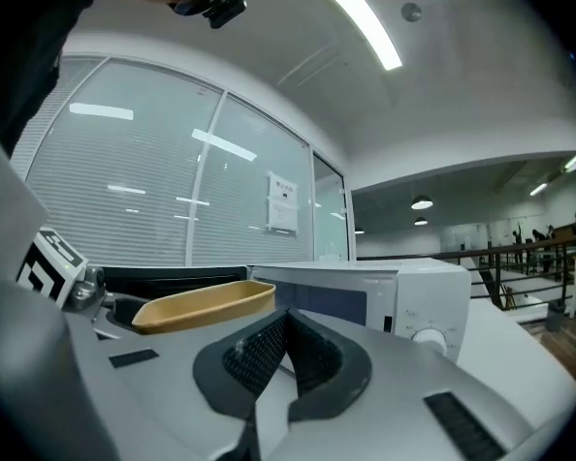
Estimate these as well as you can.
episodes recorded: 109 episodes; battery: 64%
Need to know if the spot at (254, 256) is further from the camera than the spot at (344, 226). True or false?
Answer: False.
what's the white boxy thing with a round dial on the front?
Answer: a microwave
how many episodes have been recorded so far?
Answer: 109 episodes have been recorded so far.
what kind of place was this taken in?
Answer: it looks like an indoor office or lab space with glass partitions and white walls.
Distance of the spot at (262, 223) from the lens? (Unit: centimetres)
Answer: 103.5
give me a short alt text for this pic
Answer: a gripper's view of a white microwave and a tan tray-like object in front of glass office partitions.
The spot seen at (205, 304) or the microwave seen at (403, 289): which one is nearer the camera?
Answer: microwave
